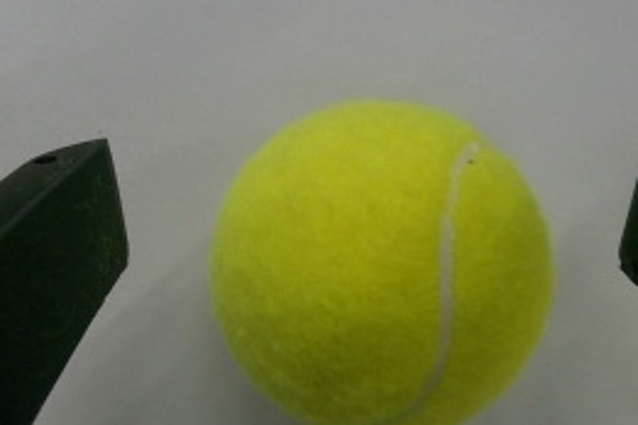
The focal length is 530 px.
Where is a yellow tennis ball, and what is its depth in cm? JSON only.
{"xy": [382, 269], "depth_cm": 7.6}
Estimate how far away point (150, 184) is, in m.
0.139
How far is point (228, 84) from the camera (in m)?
0.147
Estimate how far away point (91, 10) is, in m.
0.149
